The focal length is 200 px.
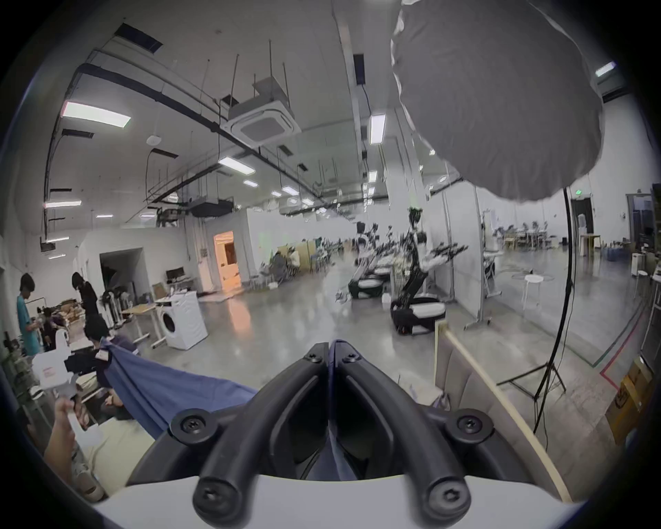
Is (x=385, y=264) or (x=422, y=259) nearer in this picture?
(x=422, y=259)

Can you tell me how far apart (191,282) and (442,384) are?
26.940 feet

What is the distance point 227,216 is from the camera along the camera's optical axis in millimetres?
6922

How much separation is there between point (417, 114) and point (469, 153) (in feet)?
0.908

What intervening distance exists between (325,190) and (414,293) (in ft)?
22.230

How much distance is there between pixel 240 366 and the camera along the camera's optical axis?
2.065 m

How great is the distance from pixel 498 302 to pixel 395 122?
227.66 inches

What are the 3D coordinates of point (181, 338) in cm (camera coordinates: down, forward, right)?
(114.7, 235.0, -232.3)

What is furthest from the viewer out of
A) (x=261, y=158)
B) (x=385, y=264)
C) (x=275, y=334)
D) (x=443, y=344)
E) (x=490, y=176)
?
(x=261, y=158)

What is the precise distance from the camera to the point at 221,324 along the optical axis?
140.00 inches

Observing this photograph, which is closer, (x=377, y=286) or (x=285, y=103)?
(x=285, y=103)

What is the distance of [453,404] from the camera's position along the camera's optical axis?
53.4cm

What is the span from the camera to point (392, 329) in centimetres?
251.9

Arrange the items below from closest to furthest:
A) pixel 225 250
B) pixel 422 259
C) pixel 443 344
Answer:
pixel 443 344 < pixel 422 259 < pixel 225 250

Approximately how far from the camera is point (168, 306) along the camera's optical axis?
2330mm

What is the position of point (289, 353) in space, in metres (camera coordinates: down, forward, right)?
(1.151, 2.360, -0.538)

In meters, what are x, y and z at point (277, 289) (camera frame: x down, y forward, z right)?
(0.787, 6.123, -1.679)

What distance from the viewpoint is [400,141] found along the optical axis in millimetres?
5047

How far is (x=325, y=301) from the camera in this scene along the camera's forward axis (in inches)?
169.55

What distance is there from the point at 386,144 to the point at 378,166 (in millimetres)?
1071

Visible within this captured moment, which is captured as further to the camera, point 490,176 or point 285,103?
point 285,103

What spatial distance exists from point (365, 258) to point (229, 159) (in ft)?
11.947

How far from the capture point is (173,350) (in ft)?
7.840
